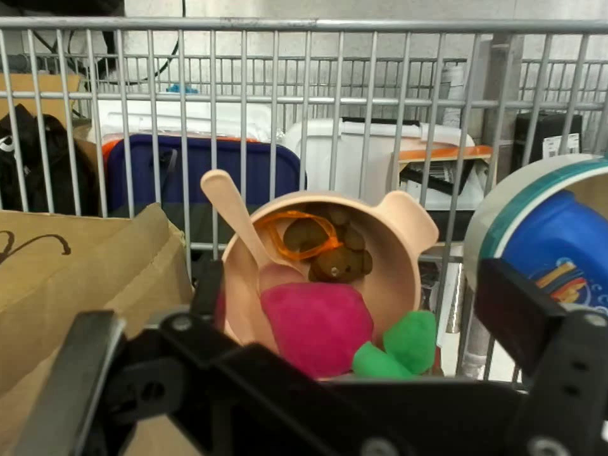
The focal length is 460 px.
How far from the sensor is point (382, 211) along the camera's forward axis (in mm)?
258

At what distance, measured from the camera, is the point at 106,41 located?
3.048 feet

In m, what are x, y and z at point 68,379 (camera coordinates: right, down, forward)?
(-0.050, 0.032, 0.095)

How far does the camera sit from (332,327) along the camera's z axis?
28.4cm

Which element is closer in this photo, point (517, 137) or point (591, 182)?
point (591, 182)

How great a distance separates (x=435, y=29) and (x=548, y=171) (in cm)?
10.4

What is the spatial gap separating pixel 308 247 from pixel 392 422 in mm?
205

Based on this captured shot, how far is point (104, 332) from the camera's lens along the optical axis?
0.109m

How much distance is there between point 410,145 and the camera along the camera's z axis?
0.694 m

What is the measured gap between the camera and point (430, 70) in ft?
2.835

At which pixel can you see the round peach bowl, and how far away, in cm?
[396, 269], 27.9 cm

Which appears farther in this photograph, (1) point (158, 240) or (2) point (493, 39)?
(2) point (493, 39)

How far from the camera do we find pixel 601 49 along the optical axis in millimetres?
950

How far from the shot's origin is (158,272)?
27.9 cm

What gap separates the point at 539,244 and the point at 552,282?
0.074ft

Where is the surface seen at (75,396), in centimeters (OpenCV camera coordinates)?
(-4.6, 3.4, 9.1)

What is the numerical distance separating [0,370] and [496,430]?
15.9 cm

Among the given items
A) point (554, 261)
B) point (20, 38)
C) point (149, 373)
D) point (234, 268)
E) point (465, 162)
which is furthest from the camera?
point (20, 38)

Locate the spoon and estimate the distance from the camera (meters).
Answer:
(232,211), 0.246 meters
